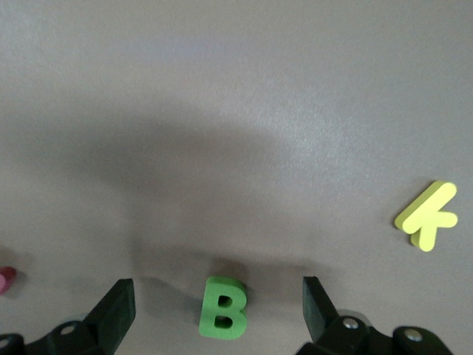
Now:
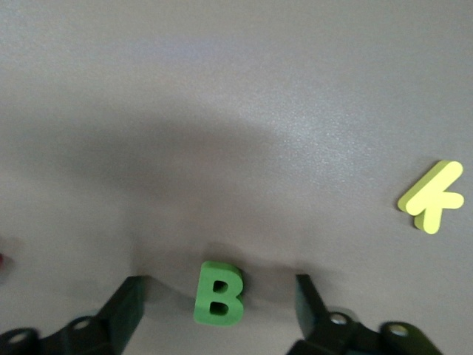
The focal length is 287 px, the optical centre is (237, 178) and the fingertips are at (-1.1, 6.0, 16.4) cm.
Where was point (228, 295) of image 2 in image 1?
[232, 309]
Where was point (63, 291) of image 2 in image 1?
[69, 299]
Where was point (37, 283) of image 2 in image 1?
[44, 291]
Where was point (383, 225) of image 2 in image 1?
[381, 242]
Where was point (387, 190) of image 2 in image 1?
[384, 209]
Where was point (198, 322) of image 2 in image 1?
[203, 335]
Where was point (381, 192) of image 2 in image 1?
[379, 211]
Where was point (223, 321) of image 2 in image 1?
[228, 333]
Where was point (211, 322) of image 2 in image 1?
[216, 334]
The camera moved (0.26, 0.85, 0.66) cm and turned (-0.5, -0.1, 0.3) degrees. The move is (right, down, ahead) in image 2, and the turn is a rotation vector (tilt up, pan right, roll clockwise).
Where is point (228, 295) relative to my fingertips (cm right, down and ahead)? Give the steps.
Match in image 1: (232, 309)
Lens distortion: small
Corrected for the turn = (232, 309) rotated by (0.5, 0.1, -0.3) degrees = (233, 306)
Shift in y = 306 - 295 = 11 px
Pixels from centre = 306 - 178 = 128 px
Depth = (focal length * move down - pixels from centre * move ahead) / shift = (287 * 0.85 - 128 * 0.66) / 11 = (243.95 - 84.48) / 11 = 159.47 / 11 = 14.5 cm
Right of the camera = (x - centre x) * depth / focal length = (228 - 237) * 14.5 / 287 = -0.5 cm
Down from the camera = (y - centre y) * depth / focal length = (295 - 178) * 14.5 / 287 = 5.9 cm
From the fingertips = (right, down, depth) - fingertips = (-0.5, 5.9, 14.5) - (-1.1, 6.0, 16.4) = (0.6, -0.1, -1.9) cm
If I closed now, would that point be between the fingertips? yes
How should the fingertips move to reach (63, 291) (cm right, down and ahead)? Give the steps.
Match in image 1: (69, 299)
Lens distortion: small
Corrected for the turn = (69, 299) rotated by (0.5, 0.1, -0.3) degrees = (71, 297)
Shift in x = 71 - 63 = 8 px, too small to triangulate
Depth by eye ~ 14.7 cm
Right of the camera ~ -9.1 cm
Down from the camera ~ 5.9 cm
From the fingertips = (right, down, depth) - fingertips = (-9.1, 5.9, 14.7) - (-1.1, 6.0, 16.4) = (-8.0, -0.1, -1.7) cm
If I closed now, would that point be between the fingertips? no
